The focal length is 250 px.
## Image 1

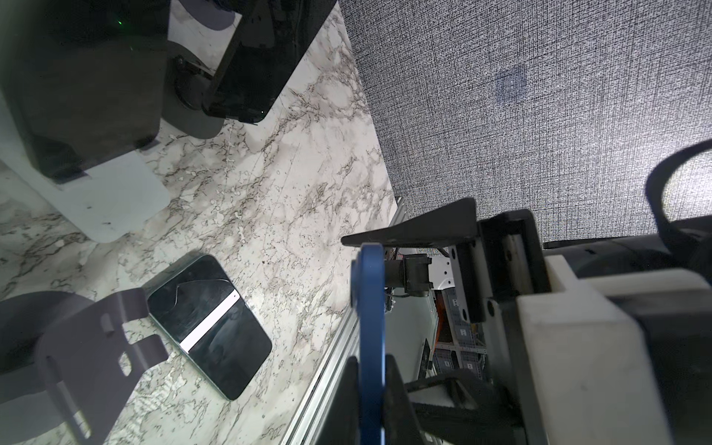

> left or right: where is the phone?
left
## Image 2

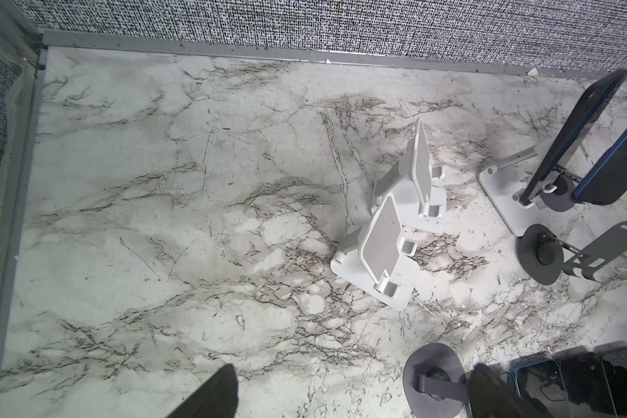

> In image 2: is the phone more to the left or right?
right
